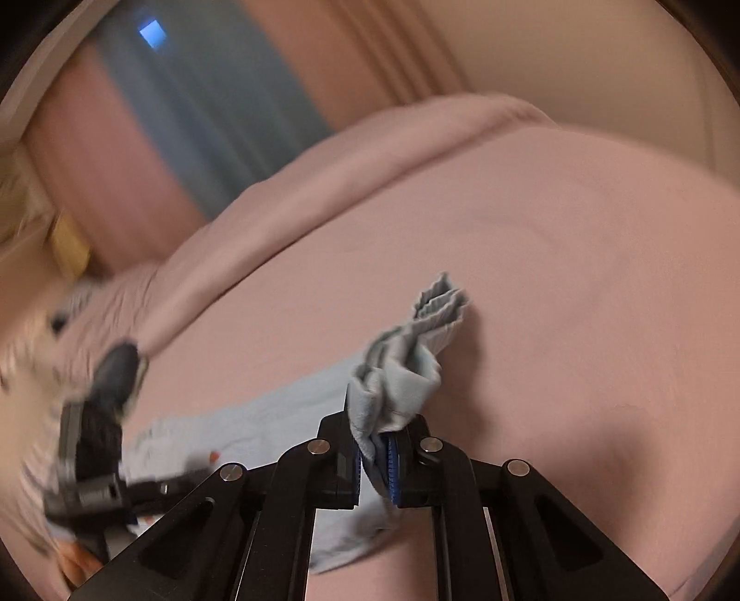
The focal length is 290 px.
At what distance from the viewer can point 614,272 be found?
0.161 meters

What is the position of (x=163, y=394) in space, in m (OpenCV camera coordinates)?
(-0.400, 0.156, 0.439)

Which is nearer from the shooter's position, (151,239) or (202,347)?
(202,347)

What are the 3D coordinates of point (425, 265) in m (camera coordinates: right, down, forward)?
(0.059, -0.052, 0.293)

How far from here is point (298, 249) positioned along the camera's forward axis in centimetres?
53.4

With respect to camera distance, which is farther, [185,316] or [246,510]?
[185,316]

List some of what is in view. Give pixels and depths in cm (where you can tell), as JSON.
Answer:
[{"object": "ribbed hem", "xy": [440, 301]}, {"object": "sheet", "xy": [555, 258], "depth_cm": 20.4}, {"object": "pants", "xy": [397, 375]}]

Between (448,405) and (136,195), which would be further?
(136,195)

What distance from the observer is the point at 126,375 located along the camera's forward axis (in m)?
0.491

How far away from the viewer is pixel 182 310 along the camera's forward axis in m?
0.586

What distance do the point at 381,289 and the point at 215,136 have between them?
1259 millimetres

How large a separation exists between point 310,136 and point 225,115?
0.421 metres

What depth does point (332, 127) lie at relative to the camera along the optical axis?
1.082m

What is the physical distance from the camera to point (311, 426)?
20.4 cm

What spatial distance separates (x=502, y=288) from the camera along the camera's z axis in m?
0.215

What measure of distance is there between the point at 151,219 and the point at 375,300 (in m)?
1.472

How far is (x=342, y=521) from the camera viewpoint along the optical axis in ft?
0.438

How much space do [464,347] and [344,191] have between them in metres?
0.441
